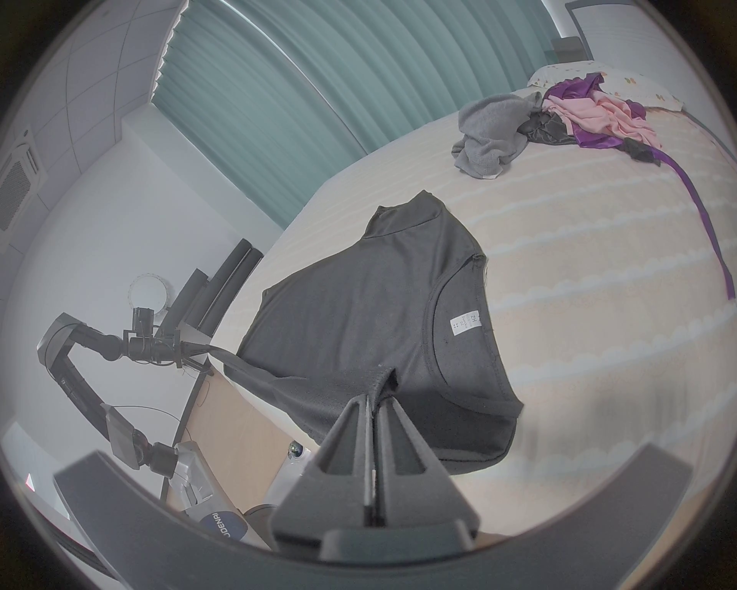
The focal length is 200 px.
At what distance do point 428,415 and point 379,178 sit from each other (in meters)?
0.735

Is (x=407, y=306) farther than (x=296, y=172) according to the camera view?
No

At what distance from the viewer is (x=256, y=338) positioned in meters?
0.469

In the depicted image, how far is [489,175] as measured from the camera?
29.7 cm

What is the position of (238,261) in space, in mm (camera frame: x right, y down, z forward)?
(-1575, -402, 2152)

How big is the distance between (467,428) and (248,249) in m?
2.740

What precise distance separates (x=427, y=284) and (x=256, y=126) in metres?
2.291

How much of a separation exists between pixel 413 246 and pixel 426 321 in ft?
0.461

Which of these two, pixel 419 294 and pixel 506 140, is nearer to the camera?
pixel 419 294

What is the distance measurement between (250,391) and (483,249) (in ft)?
1.620

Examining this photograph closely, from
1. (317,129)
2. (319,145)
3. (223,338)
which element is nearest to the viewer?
(223,338)

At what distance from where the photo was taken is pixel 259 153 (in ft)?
5.508

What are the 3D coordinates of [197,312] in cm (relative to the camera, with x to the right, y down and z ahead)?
(-184.9, 19.2, 175.5)

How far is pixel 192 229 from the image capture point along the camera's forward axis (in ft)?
5.872

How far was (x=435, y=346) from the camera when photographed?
7.94 inches

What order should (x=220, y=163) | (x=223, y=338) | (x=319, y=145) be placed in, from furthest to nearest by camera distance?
(x=220, y=163), (x=319, y=145), (x=223, y=338)

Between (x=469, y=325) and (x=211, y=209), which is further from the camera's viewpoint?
(x=211, y=209)

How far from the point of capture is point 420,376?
0.607 feet

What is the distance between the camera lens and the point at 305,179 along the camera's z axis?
188.7 cm

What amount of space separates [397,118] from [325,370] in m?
1.685

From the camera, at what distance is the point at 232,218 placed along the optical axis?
211.4 centimetres

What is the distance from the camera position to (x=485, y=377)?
151 millimetres

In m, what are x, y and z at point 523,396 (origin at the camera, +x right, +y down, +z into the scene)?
(0.128, 0.084, 0.127)
